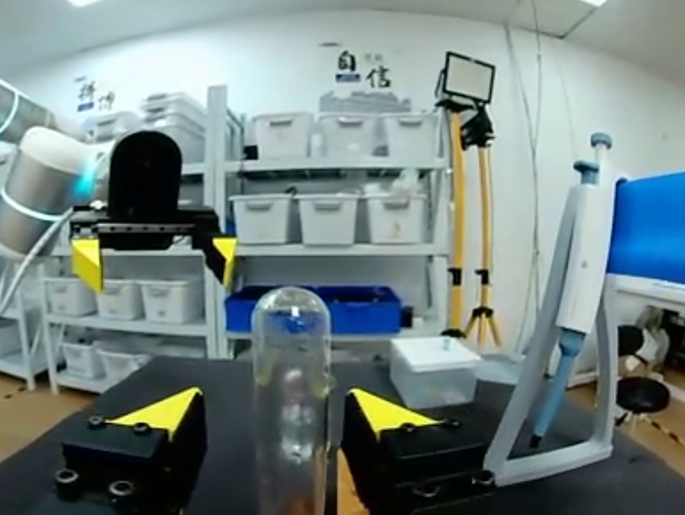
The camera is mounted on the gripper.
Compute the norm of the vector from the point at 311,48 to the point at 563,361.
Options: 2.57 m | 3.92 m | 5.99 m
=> 2.57 m
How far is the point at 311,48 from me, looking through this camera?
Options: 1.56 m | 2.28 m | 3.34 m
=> 2.28 m
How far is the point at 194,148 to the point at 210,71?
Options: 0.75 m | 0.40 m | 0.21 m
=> 0.75 m
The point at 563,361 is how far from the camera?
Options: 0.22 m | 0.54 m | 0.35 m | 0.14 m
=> 0.22 m
